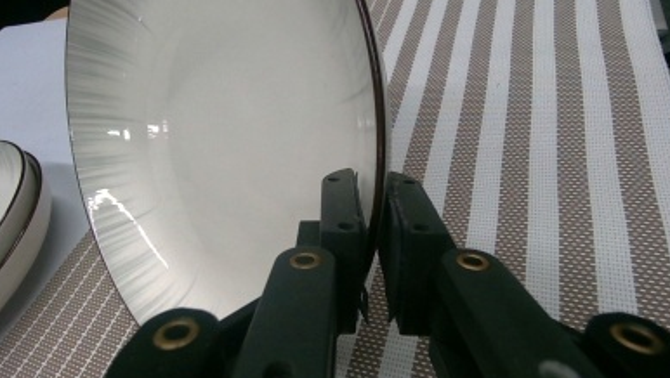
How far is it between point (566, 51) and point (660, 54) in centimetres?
4.0

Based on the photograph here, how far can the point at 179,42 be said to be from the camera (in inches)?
6.27

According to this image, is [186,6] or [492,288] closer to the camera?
[492,288]

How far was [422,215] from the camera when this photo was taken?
0.274 ft

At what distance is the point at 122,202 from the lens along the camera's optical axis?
0.183 m

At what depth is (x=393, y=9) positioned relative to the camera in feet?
0.929

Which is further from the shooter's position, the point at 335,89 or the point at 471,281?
the point at 335,89

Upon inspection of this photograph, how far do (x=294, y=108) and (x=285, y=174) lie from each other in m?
0.026

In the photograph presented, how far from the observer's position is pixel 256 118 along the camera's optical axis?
0.142 m

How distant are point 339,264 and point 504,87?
0.166m

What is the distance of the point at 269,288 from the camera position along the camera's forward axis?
0.065 meters

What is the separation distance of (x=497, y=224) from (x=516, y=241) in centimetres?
1.0

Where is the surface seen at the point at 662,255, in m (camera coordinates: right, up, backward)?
(0.114, -0.023, -0.129)

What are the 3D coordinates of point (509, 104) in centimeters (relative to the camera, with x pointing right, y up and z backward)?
(8.9, 4.3, -19.1)

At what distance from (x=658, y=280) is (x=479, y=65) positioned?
5.48 inches

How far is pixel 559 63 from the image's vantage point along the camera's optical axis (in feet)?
0.655

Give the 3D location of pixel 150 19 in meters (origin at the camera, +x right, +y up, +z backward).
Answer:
(-0.079, 0.073, -0.162)

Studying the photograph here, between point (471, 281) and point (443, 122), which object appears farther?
point (443, 122)

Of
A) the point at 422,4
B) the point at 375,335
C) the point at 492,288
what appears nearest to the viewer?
the point at 492,288

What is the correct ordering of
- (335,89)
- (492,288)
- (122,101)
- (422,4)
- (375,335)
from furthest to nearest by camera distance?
(422,4) > (122,101) > (375,335) > (335,89) > (492,288)

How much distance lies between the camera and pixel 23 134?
0.337 m

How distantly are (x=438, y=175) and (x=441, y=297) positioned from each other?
0.371ft

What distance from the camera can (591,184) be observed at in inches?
6.01
